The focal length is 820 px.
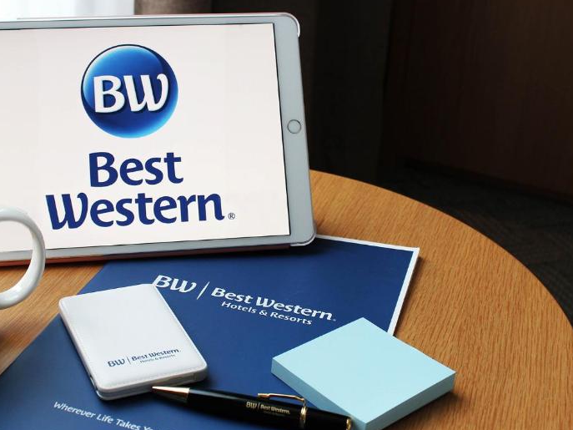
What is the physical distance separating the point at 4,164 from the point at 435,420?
0.43 meters

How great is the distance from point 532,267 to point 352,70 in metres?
0.62

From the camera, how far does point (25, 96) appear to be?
725 millimetres

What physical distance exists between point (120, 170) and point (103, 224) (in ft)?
0.17

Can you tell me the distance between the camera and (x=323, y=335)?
63cm

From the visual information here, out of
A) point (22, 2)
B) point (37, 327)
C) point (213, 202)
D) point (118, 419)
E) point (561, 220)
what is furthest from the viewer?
point (561, 220)

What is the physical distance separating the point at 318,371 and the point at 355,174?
152 centimetres

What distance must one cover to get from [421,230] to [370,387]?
0.29 m

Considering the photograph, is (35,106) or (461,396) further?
(35,106)

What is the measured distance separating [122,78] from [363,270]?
0.92ft

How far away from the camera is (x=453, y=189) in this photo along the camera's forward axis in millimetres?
2220

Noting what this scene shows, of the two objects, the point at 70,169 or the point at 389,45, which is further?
the point at 389,45

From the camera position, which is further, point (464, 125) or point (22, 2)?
point (464, 125)

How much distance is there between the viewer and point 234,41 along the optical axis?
30.6 inches

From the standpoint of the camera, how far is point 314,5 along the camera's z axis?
1.64 meters

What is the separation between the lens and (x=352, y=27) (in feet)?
6.30

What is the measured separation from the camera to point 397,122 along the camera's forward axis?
2247mm

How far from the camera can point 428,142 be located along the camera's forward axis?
7.30 ft

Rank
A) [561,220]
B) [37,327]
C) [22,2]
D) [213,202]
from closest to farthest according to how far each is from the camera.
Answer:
[37,327] → [213,202] → [22,2] → [561,220]

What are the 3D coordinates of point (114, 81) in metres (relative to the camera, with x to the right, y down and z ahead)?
(-0.16, -0.12, 0.74)

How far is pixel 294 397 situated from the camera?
22.2 inches

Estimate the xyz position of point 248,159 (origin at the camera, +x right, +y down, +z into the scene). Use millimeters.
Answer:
(-36, -53, 774)

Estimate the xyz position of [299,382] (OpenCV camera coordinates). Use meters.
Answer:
(0.01, 0.12, 0.58)
